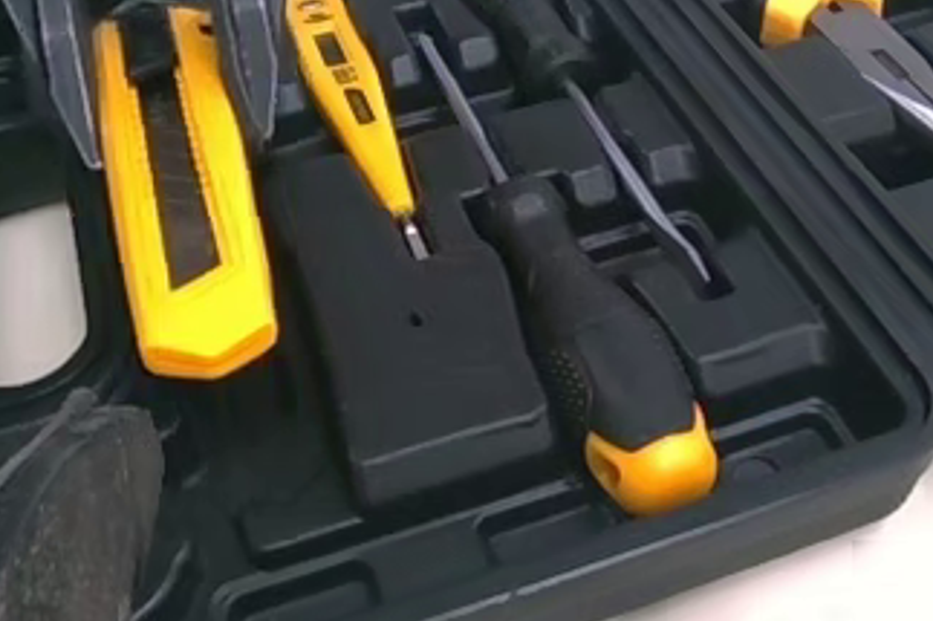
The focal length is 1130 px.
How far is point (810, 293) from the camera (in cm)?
23.1
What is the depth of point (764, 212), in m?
0.243
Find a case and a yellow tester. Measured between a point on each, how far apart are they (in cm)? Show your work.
Case: at (382, 518), depth ≈ 21.1 cm
Yellow tester: at (183, 206), depth ≈ 22.6 cm
Difference across the image ≈ 7.2 cm
Depth difference = 22.6 - 21.1 = 1.5 cm
Total distance = sqrt(difference across the image^2 + depth difference^2) = sqrt(7.2^2 + 1.5^2) = 7.4 cm
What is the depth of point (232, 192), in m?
0.226
